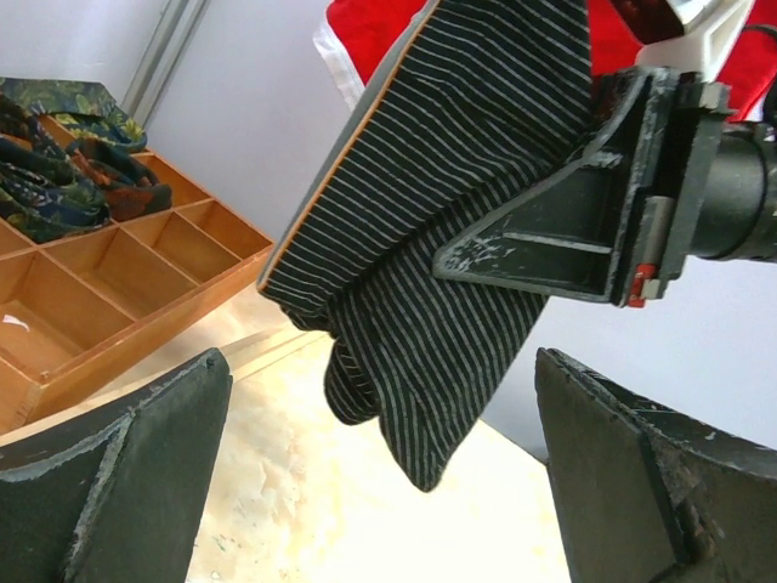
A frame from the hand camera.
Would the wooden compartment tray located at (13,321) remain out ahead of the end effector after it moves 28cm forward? no
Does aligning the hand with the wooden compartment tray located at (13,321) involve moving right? no
